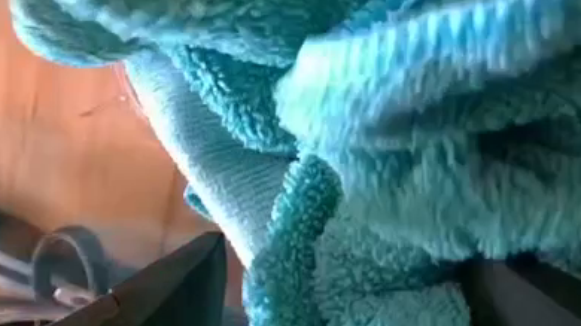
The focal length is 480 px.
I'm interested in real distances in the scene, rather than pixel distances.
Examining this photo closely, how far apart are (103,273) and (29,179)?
0.053m

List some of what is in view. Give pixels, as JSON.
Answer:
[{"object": "bunched teal microfiber towel", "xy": [498, 96]}]

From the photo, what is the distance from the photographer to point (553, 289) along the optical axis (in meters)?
0.074

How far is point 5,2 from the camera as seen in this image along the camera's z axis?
0.612 feet

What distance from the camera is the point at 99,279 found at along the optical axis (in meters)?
0.221

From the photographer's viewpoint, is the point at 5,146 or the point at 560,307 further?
the point at 5,146

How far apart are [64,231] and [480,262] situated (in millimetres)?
191

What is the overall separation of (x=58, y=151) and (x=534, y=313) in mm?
192

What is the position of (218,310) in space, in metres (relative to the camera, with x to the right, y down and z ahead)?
(-0.015, 0.030, 0.099)

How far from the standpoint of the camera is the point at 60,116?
0.200m

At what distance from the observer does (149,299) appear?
0.239ft

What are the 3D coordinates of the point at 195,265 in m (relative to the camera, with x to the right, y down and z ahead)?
(-0.017, 0.018, 0.086)

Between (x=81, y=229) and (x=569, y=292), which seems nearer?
(x=569, y=292)

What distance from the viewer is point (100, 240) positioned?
22.0 cm

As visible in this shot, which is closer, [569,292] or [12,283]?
[569,292]

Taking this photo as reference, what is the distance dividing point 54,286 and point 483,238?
0.208 m

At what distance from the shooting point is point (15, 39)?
0.629 ft

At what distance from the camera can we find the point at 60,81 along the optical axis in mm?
193
